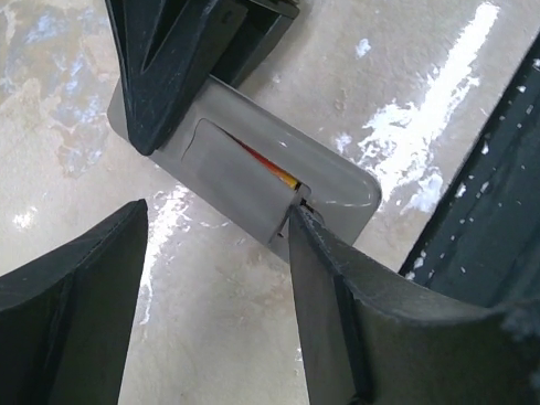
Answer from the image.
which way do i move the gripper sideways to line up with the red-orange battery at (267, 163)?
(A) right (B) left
(A)
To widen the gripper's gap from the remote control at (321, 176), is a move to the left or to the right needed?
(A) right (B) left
(B)
